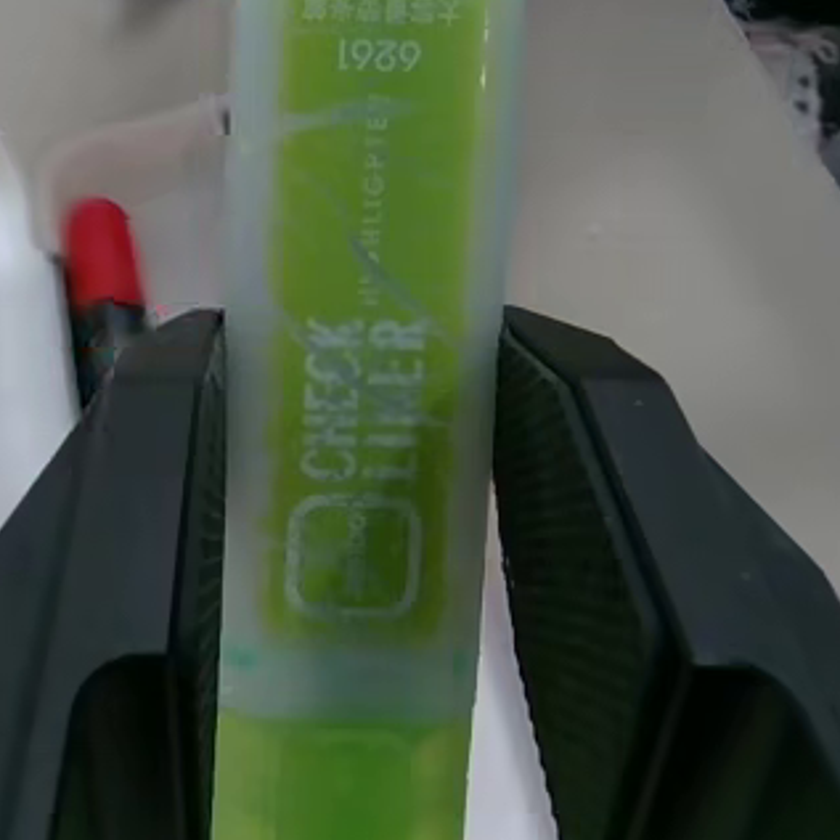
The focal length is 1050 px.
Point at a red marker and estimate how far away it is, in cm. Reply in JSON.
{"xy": [104, 282], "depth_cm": 25.8}
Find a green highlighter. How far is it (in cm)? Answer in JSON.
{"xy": [380, 3], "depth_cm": 9.0}
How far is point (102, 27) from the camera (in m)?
0.314
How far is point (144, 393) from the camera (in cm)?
8.0
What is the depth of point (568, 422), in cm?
7.4
